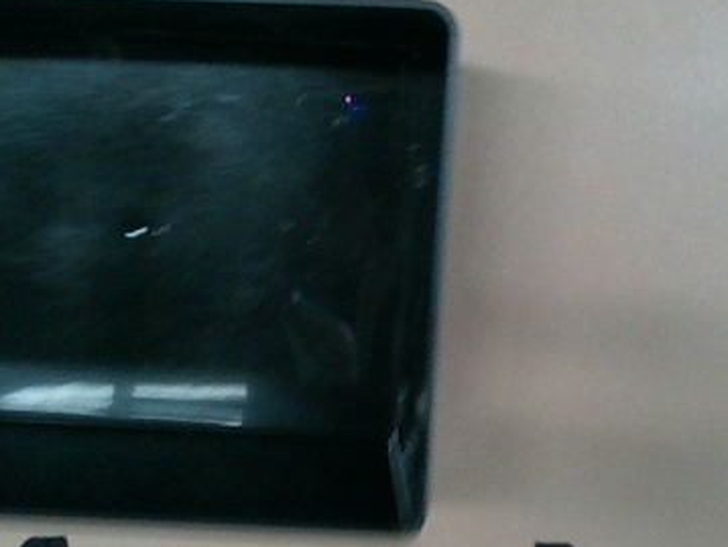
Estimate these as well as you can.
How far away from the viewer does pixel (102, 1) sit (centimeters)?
34.8 centimeters
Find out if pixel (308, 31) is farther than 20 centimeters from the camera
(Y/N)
Y
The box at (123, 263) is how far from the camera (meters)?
0.440 meters
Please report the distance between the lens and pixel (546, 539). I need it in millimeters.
475 millimeters
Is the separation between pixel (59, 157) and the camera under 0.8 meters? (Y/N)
Y
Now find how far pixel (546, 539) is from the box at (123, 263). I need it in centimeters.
29.9 centimeters
